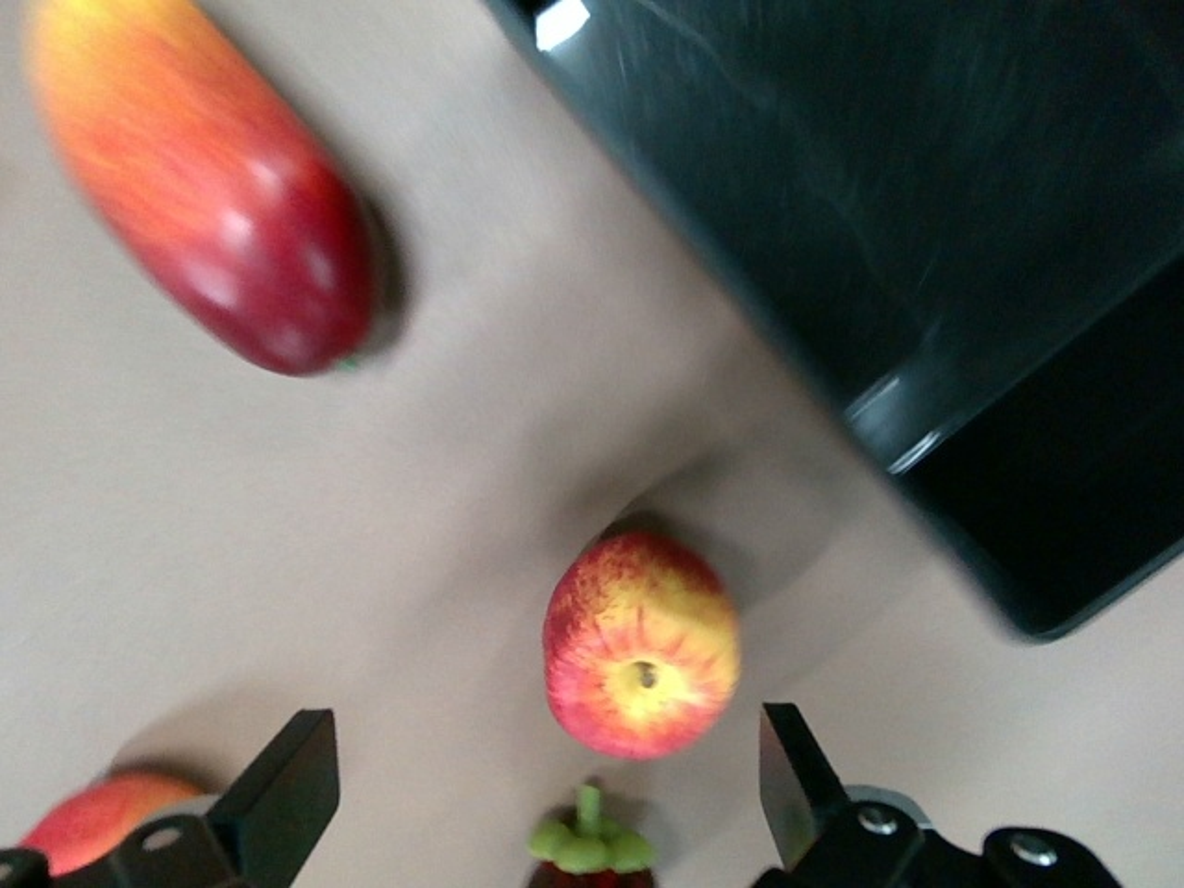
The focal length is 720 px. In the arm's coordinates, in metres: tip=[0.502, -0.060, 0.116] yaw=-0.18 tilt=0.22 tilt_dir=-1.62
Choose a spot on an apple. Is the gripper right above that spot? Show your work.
Apple: at (639, 628)
Where the gripper would land: (561, 517)
Offset right in the image ≈ 0.025 m
Offset up in the image ≈ -0.015 m
Image right, in the arm's axes = (cos(yaw), sin(yaw)) = (cos(-0.18), sin(-0.18)) = (0.984, -0.179)
Image up, in the arm's axes = (-sin(yaw), cos(yaw)) = (0.179, 0.984)
Move = offset right × image right + offset up × image up = 0.025 × (0.984, -0.179) + (-0.015) × (0.179, 0.984) = (0.022, -0.019) m
New position = tip + move = (0.502, -0.060) + (0.022, -0.019) = (0.524, -0.079) m
Distance to move = √(0.022² + (-0.019)²) = 0.029 m
Lined up (within 0.02 m)? 0.029 ≥ 0.02, so no
